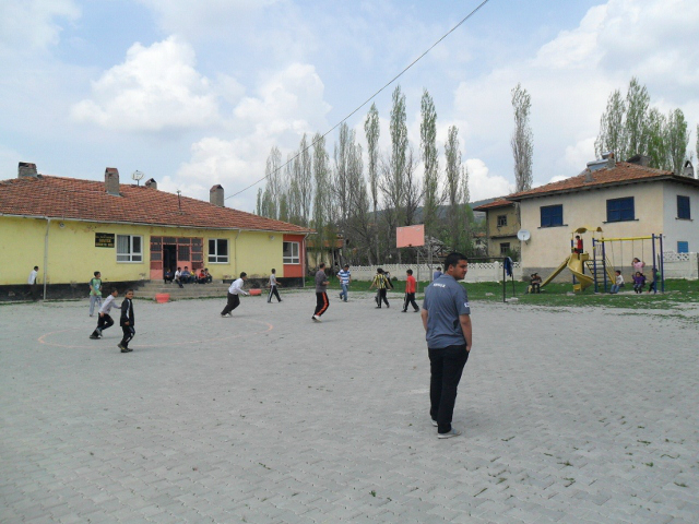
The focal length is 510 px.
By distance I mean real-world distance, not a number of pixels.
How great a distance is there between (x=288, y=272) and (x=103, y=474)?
3173cm

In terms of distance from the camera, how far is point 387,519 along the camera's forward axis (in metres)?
3.39

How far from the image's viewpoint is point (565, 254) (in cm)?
3269

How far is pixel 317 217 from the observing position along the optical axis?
47.7 metres

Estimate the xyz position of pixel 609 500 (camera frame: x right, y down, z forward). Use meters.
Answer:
(1.86, 1.70, 3.62)

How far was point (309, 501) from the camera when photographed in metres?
3.65

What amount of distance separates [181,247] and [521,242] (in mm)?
22399

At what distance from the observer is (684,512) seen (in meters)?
3.42

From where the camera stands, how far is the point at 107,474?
415cm

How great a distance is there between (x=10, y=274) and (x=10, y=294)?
0.89m

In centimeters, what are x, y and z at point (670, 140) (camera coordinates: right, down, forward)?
(2428, -922, 3834)

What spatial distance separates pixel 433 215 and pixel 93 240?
26.5m

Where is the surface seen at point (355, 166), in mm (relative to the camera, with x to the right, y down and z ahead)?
(531, -8441, 44719)

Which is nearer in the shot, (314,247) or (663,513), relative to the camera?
(663,513)

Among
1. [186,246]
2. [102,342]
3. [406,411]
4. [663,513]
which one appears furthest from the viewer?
[186,246]

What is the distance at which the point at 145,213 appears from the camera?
28469 mm

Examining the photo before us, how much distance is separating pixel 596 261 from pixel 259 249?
20.8 metres

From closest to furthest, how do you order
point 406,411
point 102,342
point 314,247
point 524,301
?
point 406,411
point 102,342
point 524,301
point 314,247

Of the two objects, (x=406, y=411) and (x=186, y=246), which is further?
(x=186, y=246)

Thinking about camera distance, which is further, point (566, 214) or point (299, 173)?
point (299, 173)

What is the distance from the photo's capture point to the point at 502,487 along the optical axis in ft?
12.6

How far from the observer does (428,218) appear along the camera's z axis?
4275 centimetres

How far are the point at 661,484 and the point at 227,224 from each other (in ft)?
97.5
